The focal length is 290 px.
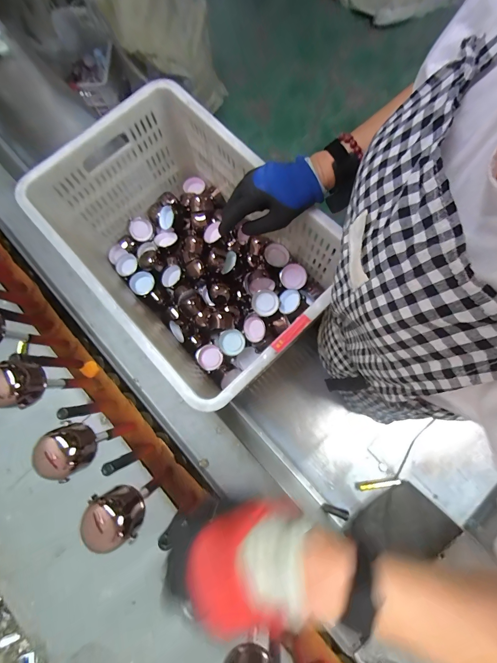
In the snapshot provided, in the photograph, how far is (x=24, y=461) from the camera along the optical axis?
0.568 m

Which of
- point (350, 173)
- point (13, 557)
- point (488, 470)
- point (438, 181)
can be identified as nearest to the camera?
point (438, 181)

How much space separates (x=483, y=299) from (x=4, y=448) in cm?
76.4

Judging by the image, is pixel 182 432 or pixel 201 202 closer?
pixel 182 432

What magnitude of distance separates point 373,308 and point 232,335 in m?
0.436

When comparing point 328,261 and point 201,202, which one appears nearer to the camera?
point 328,261

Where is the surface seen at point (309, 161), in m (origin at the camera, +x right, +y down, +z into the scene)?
(0.094, -0.258, 0.424)

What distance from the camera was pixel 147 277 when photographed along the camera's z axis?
70.3 centimetres

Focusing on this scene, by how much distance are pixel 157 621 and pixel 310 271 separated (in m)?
0.698

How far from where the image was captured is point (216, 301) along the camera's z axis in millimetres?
682

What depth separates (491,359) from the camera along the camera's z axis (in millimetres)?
175

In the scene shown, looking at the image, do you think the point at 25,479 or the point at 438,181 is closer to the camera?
the point at 438,181

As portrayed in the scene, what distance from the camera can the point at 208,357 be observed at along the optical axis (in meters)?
0.683

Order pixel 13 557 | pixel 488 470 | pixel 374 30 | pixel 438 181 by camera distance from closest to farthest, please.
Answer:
pixel 438 181, pixel 13 557, pixel 488 470, pixel 374 30

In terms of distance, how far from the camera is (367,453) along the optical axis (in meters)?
0.697

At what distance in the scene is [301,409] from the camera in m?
0.740

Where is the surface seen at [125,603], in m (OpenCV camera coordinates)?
(-0.205, 0.455, 0.512)

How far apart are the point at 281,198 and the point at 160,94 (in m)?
0.353

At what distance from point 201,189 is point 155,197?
0.401 ft

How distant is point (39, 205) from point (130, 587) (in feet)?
2.297

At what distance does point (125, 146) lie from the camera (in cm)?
59.0

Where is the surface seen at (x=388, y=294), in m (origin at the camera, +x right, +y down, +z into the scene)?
(0.106, -0.029, 0.215)

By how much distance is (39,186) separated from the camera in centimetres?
52.1
